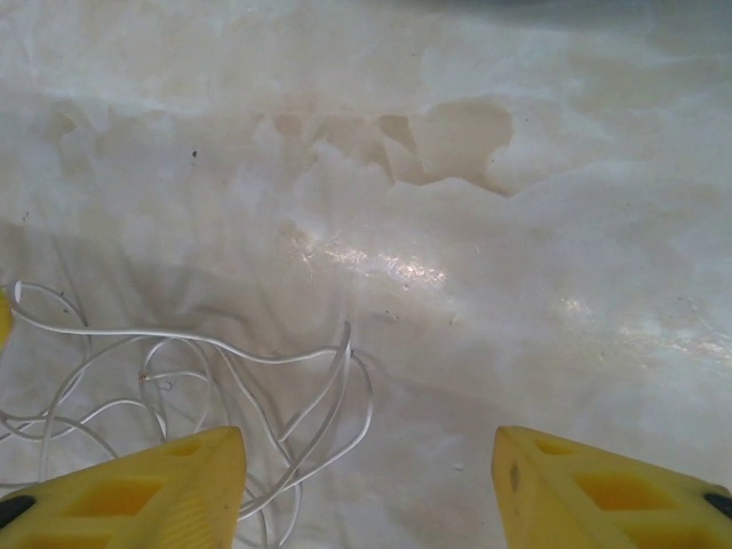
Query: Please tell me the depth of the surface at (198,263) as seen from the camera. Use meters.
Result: 0.158 meters
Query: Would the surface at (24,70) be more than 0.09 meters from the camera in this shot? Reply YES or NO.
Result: YES
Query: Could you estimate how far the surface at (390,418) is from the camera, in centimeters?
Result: 14.0 centimeters
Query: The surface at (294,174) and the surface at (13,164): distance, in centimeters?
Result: 12.5 centimeters
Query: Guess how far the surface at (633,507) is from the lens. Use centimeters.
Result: 7.1 centimeters
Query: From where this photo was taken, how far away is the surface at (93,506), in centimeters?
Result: 6.6 centimeters
